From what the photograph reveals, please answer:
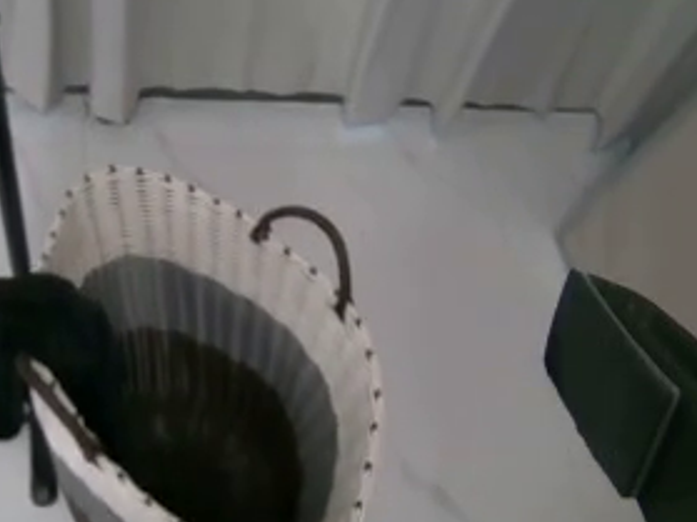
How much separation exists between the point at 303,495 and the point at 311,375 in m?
0.160

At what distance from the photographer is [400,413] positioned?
1.353m

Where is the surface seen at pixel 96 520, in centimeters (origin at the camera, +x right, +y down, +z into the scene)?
(-30.4, 31.5, 92.6)

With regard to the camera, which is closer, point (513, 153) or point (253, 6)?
point (253, 6)

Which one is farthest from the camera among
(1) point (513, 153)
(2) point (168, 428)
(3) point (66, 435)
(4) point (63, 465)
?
(1) point (513, 153)

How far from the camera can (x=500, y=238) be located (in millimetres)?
1639

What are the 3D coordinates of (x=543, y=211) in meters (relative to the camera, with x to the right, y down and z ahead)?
(0.371, -0.094, 1.708)

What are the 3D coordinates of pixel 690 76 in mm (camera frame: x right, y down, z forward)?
(647, -354, 1747)

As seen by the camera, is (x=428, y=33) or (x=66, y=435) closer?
(x=66, y=435)

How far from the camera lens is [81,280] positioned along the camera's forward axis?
37.52 inches

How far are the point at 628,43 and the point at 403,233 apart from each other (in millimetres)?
590

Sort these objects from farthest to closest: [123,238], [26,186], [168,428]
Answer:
1. [26,186]
2. [168,428]
3. [123,238]

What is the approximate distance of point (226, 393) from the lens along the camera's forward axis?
1188 mm

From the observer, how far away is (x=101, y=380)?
822 mm

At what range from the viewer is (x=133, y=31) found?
138.0 centimetres

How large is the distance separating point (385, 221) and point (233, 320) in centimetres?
57.9

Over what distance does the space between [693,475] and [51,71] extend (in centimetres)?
146.4

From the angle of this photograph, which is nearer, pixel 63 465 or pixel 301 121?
pixel 63 465

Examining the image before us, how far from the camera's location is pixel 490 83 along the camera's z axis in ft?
5.777

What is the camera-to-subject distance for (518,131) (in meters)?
1.804

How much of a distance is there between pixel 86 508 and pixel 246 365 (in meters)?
0.308

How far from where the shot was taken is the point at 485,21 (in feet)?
5.048

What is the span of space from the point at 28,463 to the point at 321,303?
0.557 metres
